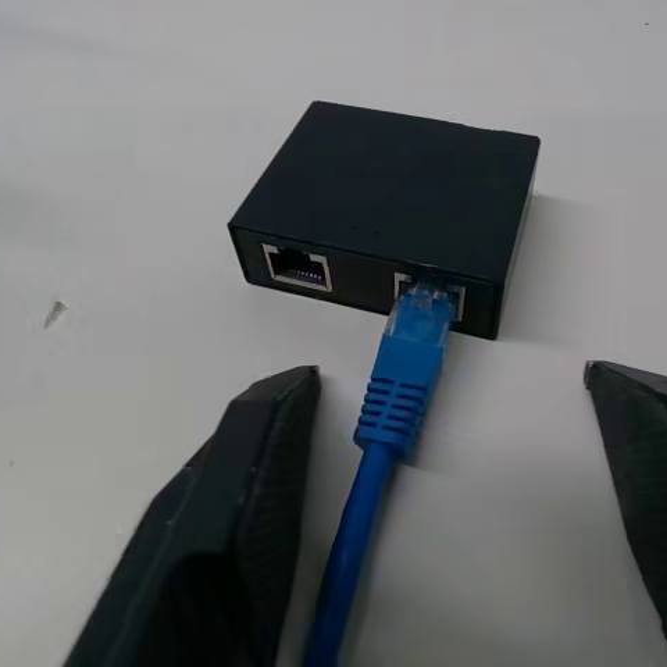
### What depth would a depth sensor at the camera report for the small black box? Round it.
0.11 m, roughly.

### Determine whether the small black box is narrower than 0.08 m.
yes

